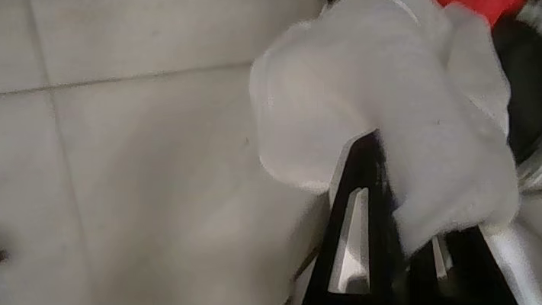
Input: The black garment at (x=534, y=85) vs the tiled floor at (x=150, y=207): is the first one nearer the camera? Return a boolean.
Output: True
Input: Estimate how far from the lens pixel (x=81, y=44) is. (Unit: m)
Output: Maybe 1.15 m.
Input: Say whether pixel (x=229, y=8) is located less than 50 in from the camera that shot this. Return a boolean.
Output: True
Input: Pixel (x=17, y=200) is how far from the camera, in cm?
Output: About 124 cm.
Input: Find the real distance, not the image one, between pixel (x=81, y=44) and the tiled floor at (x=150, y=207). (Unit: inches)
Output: approx 15 in
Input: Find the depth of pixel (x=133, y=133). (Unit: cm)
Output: Maybe 115 cm.
